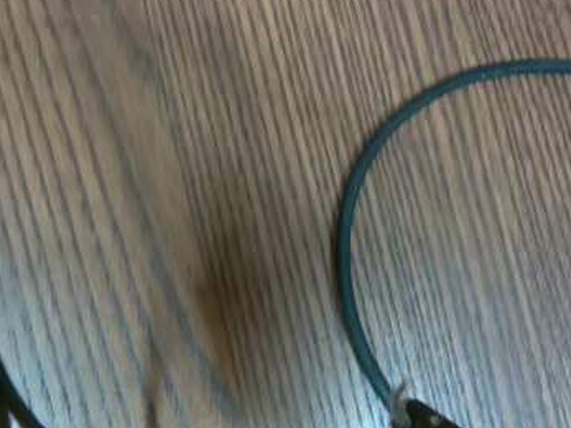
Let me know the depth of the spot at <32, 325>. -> 149 mm
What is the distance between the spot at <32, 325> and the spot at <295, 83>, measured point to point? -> 107 mm
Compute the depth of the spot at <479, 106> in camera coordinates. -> 173 mm
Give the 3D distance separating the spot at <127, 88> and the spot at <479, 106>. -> 107 mm
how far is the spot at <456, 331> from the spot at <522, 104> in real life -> 72 mm
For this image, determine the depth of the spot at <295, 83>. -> 165 mm
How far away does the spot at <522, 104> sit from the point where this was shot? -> 175 mm
